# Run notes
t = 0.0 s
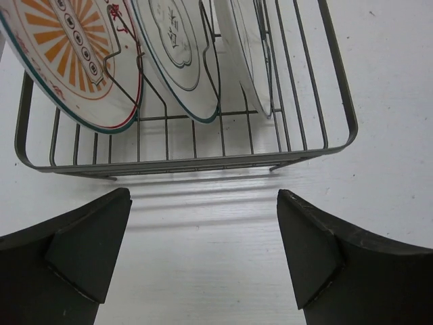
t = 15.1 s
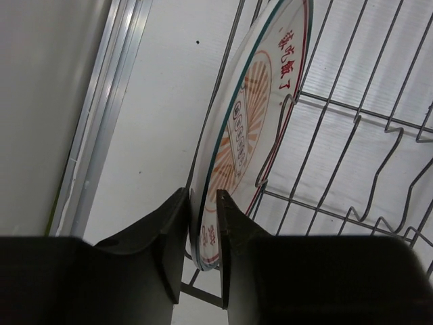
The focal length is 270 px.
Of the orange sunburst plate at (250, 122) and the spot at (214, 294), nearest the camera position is the orange sunburst plate at (250, 122).
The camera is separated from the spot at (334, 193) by 11.7 inches.
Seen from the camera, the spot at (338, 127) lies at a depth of 11.2 inches.
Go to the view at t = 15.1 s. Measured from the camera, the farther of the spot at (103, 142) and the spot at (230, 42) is the spot at (103, 142).
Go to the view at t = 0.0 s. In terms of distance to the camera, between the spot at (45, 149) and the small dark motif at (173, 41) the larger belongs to the spot at (45, 149).
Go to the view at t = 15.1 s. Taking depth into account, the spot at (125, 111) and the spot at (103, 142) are 2.0 inches apart.
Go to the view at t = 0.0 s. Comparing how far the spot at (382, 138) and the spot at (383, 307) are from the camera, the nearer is the spot at (383, 307).
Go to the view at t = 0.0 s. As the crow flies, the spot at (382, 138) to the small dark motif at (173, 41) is 10.4 inches.
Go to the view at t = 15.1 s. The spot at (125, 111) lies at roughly 12.7 inches from the camera.
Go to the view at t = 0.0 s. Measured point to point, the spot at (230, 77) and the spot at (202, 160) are 7.5 inches apart.
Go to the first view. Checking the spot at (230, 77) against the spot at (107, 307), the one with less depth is the spot at (107, 307).
